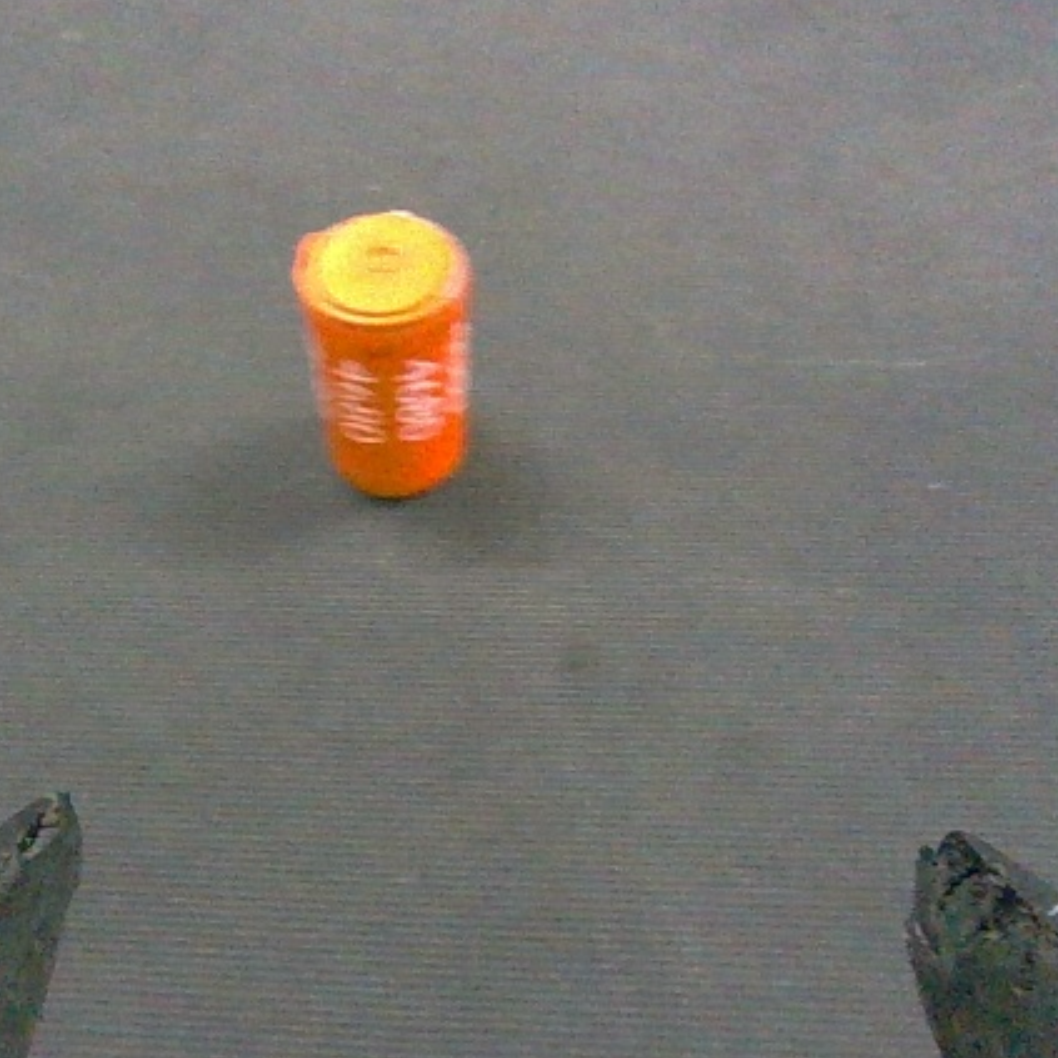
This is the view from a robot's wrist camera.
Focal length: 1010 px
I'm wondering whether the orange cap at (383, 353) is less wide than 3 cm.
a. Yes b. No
b
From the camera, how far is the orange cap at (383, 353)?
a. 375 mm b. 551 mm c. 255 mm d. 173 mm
c
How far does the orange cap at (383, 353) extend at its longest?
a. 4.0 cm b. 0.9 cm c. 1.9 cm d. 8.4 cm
d
